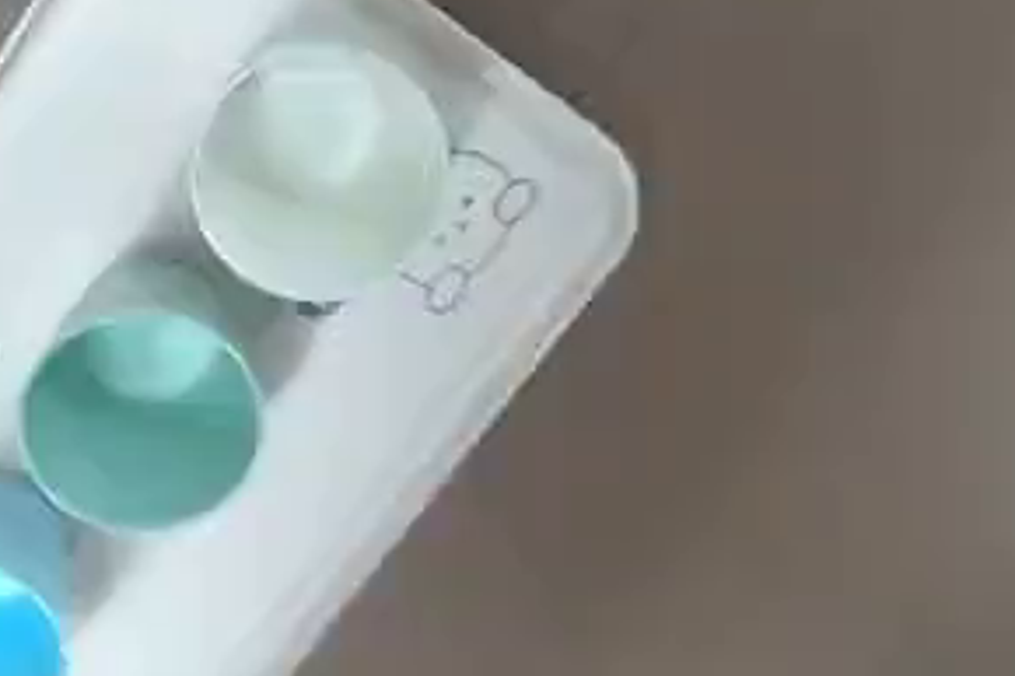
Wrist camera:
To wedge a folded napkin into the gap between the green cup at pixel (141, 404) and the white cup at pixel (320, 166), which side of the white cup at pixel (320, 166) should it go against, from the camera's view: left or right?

Left.

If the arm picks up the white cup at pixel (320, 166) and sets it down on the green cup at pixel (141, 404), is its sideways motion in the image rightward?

No.

